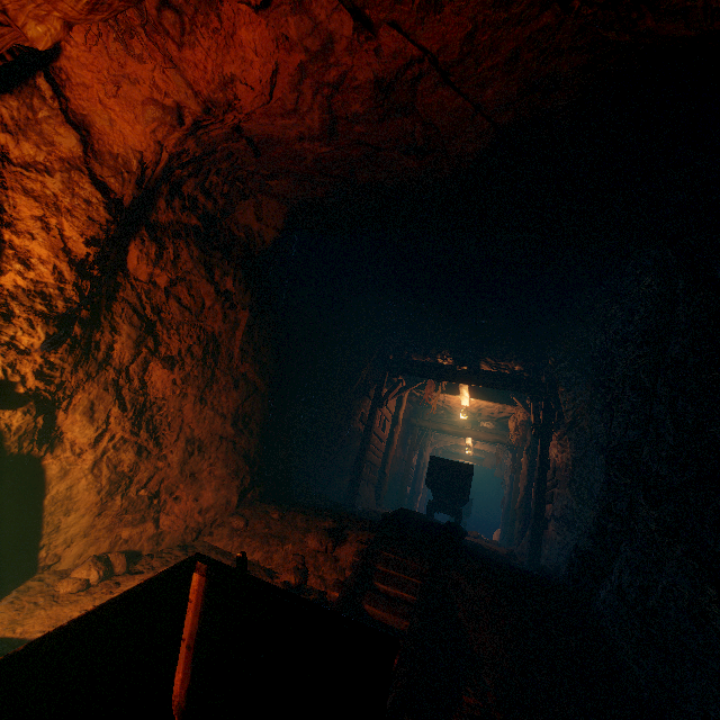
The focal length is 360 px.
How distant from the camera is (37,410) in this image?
2986mm

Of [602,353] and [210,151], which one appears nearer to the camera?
[210,151]

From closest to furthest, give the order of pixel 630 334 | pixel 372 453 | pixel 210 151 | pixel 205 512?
1. pixel 210 151
2. pixel 205 512
3. pixel 630 334
4. pixel 372 453

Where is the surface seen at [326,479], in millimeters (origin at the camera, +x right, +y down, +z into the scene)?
(-892, 3222, 9680)

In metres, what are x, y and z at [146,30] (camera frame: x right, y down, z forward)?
(-1.32, -2.04, 2.23)

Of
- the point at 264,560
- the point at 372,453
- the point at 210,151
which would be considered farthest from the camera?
the point at 372,453

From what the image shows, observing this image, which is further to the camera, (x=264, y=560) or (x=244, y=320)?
(x=244, y=320)

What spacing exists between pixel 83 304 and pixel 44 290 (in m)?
0.32

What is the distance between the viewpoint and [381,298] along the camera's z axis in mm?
8102

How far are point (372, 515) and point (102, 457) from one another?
6.00 metres

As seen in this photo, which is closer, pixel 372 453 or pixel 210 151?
pixel 210 151

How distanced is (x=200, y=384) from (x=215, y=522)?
71.8 inches

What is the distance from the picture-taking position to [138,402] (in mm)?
3941

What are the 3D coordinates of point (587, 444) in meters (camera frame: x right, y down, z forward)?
(4.32, 1.61, 6.82)

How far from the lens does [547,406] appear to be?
27.7ft

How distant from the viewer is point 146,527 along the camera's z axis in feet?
13.7

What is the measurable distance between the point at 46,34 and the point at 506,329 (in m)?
7.82

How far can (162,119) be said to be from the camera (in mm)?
2658

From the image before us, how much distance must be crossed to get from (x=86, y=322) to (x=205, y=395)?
1723 millimetres

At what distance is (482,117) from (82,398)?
4.19 metres

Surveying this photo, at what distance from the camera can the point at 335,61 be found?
2.44 metres

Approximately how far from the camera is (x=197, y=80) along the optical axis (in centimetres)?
245

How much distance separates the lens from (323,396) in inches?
323
